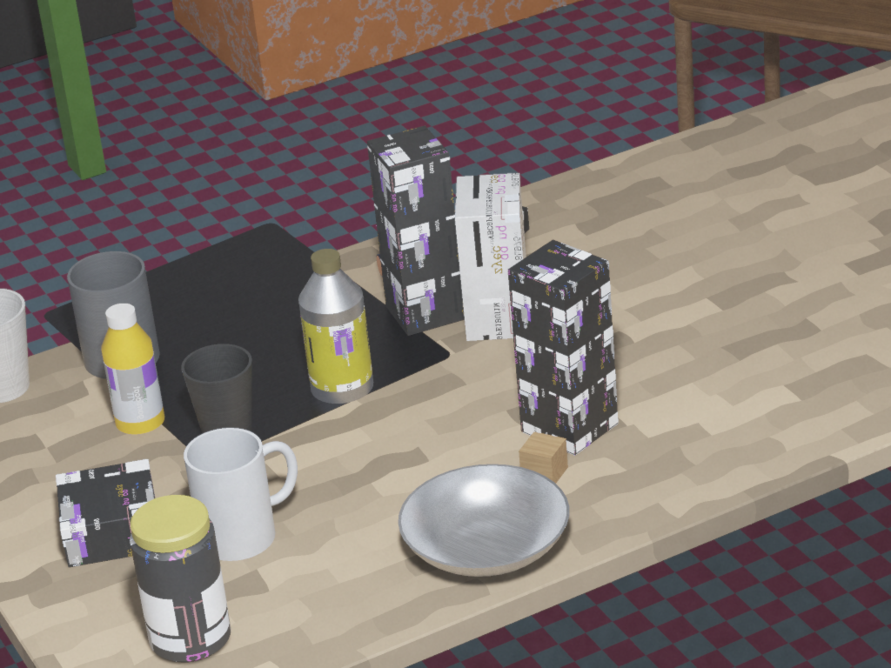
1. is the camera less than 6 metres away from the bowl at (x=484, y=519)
Yes
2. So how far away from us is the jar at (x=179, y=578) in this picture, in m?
2.30
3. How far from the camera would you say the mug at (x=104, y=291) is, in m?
2.72
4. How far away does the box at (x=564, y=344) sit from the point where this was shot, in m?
2.51
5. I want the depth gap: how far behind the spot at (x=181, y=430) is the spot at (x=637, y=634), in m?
0.88
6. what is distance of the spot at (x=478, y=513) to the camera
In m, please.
2.51
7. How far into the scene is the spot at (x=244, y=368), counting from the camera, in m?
2.65
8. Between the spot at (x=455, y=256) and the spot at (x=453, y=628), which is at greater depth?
spot at (x=455, y=256)
